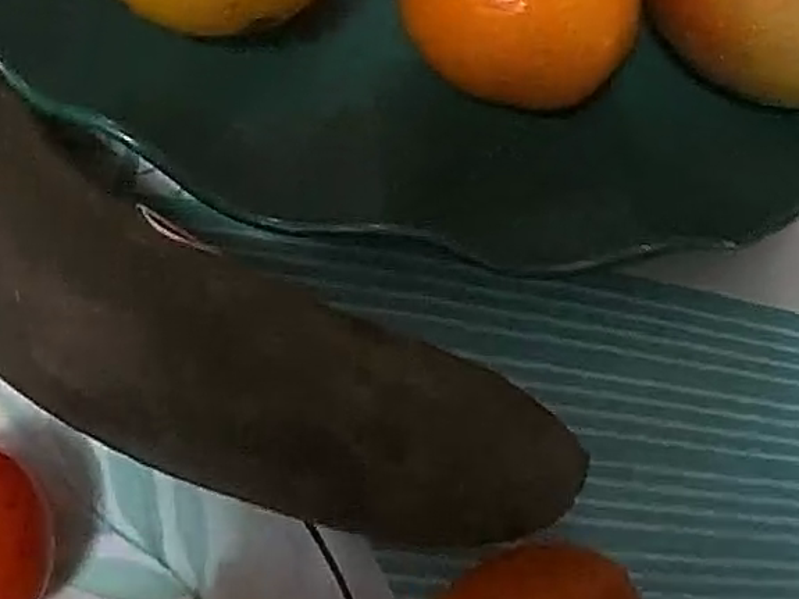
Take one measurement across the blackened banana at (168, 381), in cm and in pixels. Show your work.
True span ≈ 3.5 cm
Edge pixels: (120, 454), (253, 257)
Apparent span = √((253 − 120)² + (454 − 257)²) = 238 px
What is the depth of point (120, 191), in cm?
12.9
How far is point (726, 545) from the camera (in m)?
0.162
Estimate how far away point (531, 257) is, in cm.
13.8
